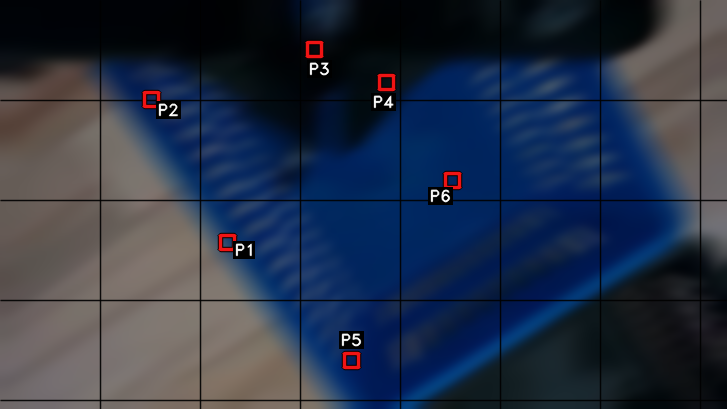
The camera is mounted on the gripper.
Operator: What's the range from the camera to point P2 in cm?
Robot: 10.3 centimeters.
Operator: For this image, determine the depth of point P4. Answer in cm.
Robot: 6.3 centimeters.
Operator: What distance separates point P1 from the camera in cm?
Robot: 10.4 centimeters.
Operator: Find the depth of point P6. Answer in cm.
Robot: 15.7 centimeters.
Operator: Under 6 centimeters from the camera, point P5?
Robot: No.
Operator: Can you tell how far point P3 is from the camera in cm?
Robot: 8.9 centimeters.
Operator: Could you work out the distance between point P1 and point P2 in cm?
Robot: 4.6 centimeters.
